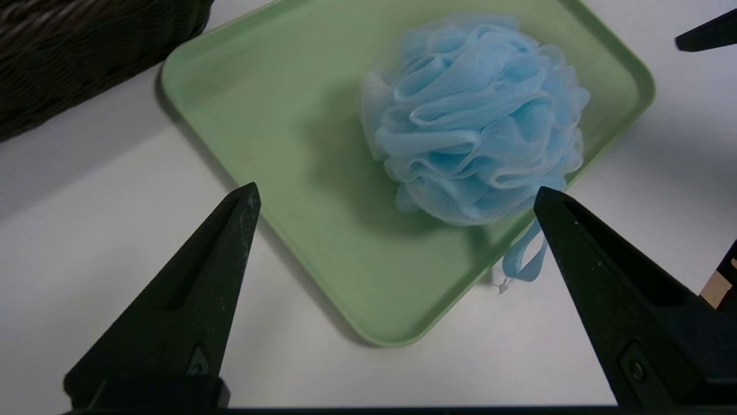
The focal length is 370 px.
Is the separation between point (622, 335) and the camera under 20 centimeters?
yes
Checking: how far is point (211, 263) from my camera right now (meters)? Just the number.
0.085
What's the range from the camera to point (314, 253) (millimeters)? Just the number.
255
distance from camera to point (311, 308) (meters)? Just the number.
0.245
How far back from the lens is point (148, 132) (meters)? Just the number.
0.261
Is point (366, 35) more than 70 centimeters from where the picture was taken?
no
